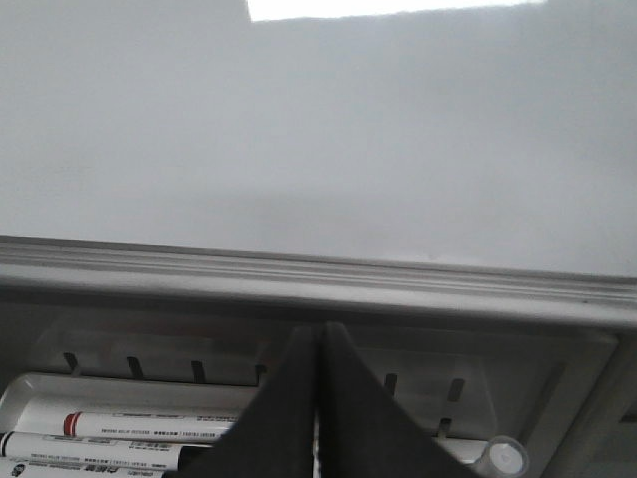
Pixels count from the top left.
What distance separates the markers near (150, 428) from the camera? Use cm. Looks like 30.0 cm.
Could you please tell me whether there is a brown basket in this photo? No, there is no brown basket in view.
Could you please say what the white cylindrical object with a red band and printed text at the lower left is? A red marker
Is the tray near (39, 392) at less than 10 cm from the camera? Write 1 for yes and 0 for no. 0
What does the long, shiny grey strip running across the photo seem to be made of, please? It seems to be made of metal.
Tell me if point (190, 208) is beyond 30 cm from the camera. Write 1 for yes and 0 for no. 0
